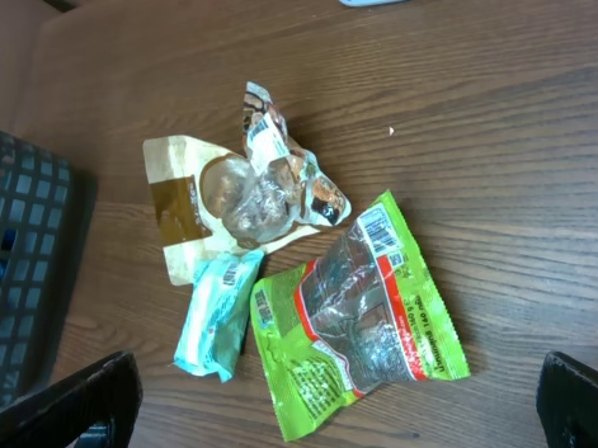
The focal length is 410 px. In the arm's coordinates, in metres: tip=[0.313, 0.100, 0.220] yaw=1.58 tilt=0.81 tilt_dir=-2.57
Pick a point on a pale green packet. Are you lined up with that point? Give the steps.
Pale green packet: pixel (353, 325)
Where the gripper would land, going straight down: (498, 337)
Error right in the image ≈ -0.097 m
Error up in the image ≈ 0.008 m
Image right, in the arm's axes = (cos(yaw), sin(yaw)) = (cos(1.58), sin(1.58)) = (-0.009, 1.000)
Image up, in the arm's axes = (-sin(yaw), cos(yaw)) = (-1.000, -0.009)
Move = error right · image right + error up · image up = -0.097 · (-0.009, 1.000) + 0.008 · (-1.000, -0.009) = (-0.007, -0.097) m
New position = tip + move = (0.313, 0.100) + (-0.007, -0.097) = (0.306, 0.003) m
Length of the move = √((-0.007)² + (-0.097)²) = 0.097 m
Lined up (within 0.02 m)? 0.097 ≥ 0.02, so no
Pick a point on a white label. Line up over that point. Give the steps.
White label: pixel (265, 140)
Where the gripper would land, going straight down: (498, 337)
Error right in the image ≈ -0.181 m
Error up in the image ≈ 0.172 m
Image right, in the arm's axes = (cos(yaw), sin(yaw)) = (cos(1.58), sin(1.58)) = (-0.009, 1.000)
Image up, in the arm's axes = (-sin(yaw), cos(yaw)) = (-1.000, -0.009)
Move = error right · image right + error up · image up = -0.181 · (-0.009, 1.000) + 0.172 · (-1.000, -0.009) = (-0.170, -0.183) m
New position = tip + move = (0.313, 0.100) + (-0.170, -0.183) = (0.143, -0.083) m
Length of the move = √((-0.170)² + (-0.183)²) = 0.250 m
Lined up to begin with (within 0.02 m)? 0.250 ≥ 0.02, so no
